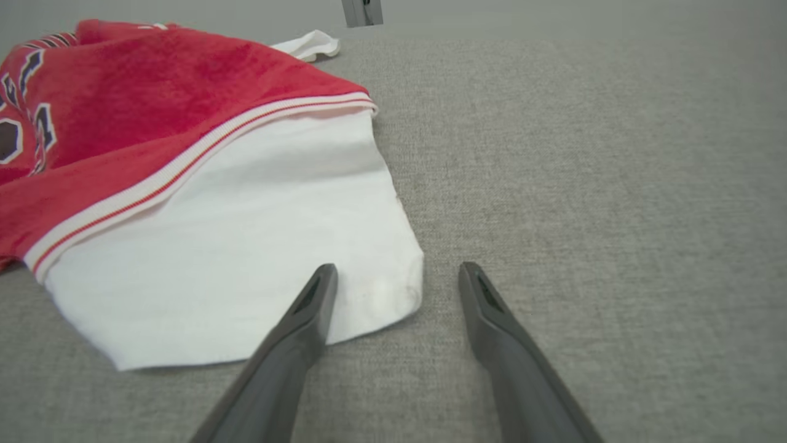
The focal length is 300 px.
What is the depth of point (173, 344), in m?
0.096
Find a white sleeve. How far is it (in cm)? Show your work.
Pixel: (246, 246)
Endpoints: (68, 319), (398, 199)
Size in the image = sqrt((398 - 68)**2 + (319 - 199)**2) = 351 px
Actual size ~ 12.2 cm
Distance from the camera = focal length * actual size / size in the image = 300 * 12.2 / 351 = 10.4 cm
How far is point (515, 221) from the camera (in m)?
0.111
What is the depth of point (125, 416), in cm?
8.6
